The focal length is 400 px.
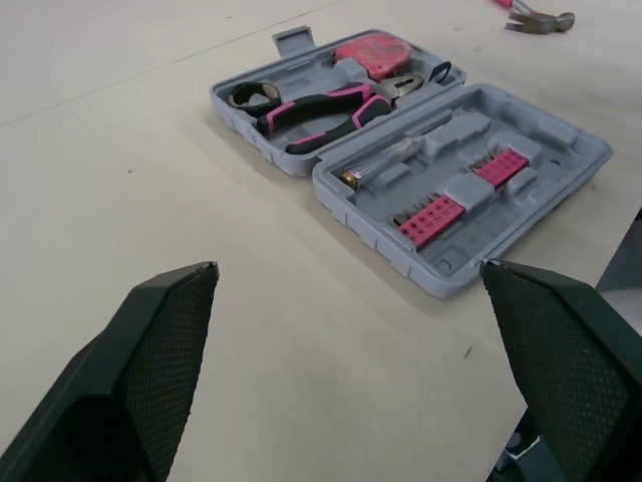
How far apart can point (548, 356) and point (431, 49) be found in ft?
1.330

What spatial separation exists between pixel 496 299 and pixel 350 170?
0.551 feet

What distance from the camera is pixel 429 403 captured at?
0.172m

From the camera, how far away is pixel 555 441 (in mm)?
72

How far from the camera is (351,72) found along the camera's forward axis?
13.24 inches

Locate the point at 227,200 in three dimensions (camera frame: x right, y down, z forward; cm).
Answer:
(-5.7, -2.6, 24.7)

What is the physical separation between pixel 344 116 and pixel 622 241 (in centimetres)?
20.4

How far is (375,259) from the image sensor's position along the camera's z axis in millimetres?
219

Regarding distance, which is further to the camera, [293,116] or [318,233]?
[293,116]

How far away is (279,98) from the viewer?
11.88 inches

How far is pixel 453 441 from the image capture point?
0.163 m

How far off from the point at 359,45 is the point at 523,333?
0.344 meters

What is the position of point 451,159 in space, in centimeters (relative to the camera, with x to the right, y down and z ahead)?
(9.2, -5.7, 27.2)

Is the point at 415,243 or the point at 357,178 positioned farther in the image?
the point at 357,178

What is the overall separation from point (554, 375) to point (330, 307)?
0.134 m

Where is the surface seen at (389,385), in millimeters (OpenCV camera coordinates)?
(32, 64, 177)

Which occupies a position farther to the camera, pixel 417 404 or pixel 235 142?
pixel 235 142

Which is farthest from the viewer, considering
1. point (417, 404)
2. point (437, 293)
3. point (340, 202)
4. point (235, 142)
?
point (235, 142)

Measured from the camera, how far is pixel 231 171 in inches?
10.45

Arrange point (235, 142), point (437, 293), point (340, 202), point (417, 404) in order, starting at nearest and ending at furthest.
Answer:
point (417, 404) < point (437, 293) < point (340, 202) < point (235, 142)

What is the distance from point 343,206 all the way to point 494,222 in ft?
0.296

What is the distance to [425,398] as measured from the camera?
174 mm

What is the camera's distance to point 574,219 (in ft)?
0.814
